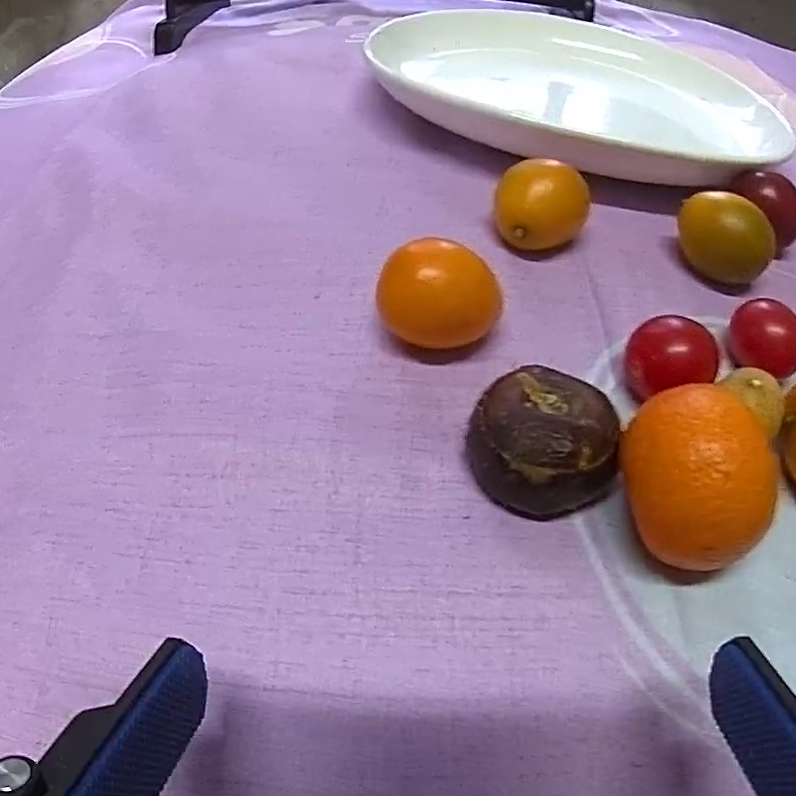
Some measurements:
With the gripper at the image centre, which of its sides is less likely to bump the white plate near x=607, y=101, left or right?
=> left
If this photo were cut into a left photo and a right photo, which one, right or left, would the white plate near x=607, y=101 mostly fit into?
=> right
